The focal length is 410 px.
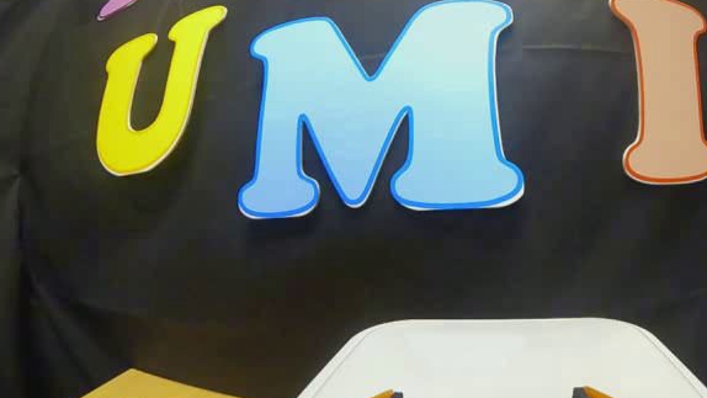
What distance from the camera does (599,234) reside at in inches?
15.77

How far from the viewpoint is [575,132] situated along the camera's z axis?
1.304ft

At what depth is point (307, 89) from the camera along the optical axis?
0.485 meters

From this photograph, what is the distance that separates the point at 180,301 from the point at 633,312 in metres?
0.681

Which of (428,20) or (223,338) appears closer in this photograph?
(428,20)

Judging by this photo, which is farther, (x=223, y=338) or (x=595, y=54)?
(x=223, y=338)

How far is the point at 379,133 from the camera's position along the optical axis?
0.449 metres

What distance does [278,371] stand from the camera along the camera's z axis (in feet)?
1.816

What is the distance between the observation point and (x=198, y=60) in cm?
56.1

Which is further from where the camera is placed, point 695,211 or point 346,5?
point 346,5

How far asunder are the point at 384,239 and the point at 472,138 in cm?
16.7

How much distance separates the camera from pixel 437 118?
43.0cm

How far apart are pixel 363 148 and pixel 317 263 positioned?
0.563ft

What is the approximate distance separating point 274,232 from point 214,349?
0.265 metres

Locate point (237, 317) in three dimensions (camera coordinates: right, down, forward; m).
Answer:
(-0.186, 0.189, 0.554)

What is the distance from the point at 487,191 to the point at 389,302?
7.74 inches

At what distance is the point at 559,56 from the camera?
15.72 inches

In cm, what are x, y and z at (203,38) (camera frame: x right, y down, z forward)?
(-26.7, -29.2, 56.4)

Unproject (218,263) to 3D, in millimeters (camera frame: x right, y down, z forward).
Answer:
(-203, 97, 550)

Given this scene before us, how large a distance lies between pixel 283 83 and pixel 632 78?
0.441m

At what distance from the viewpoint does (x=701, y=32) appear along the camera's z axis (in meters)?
0.341
